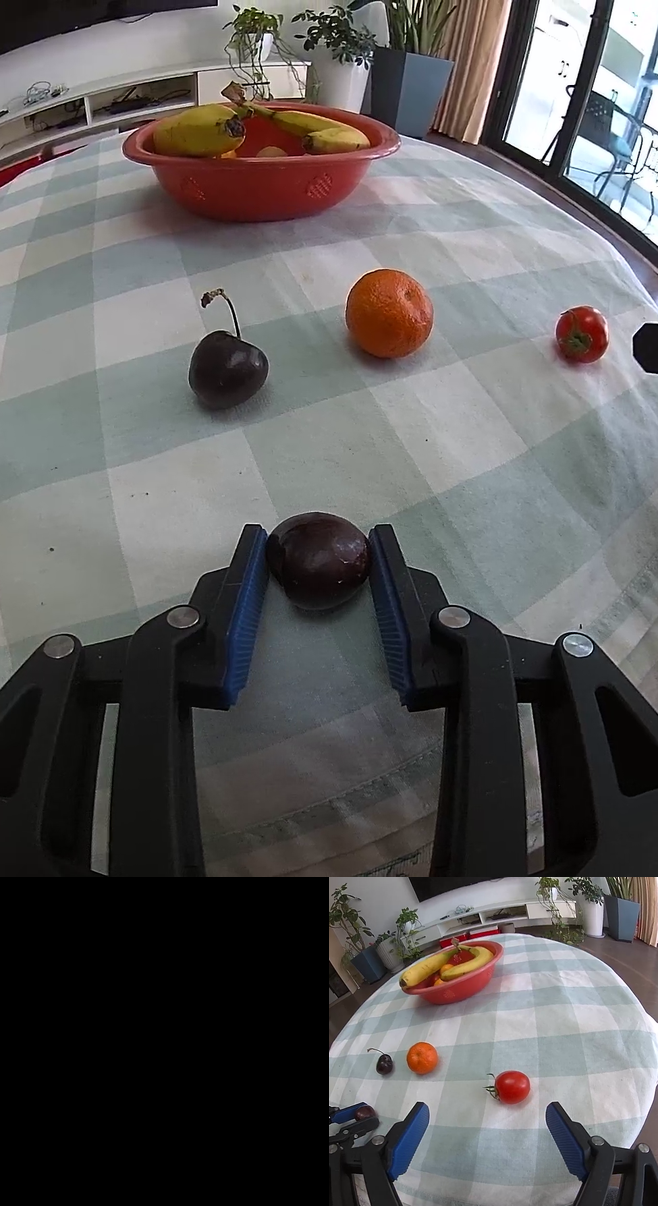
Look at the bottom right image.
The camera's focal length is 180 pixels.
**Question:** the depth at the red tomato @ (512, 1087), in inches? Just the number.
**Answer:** 6.0

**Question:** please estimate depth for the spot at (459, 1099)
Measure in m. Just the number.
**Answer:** 0.183

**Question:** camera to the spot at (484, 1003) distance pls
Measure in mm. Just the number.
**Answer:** 277

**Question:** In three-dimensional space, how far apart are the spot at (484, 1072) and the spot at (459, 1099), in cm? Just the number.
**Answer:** 4.1

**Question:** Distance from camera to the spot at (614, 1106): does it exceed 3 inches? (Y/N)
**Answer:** Y

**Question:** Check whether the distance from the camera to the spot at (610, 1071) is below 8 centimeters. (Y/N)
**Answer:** N

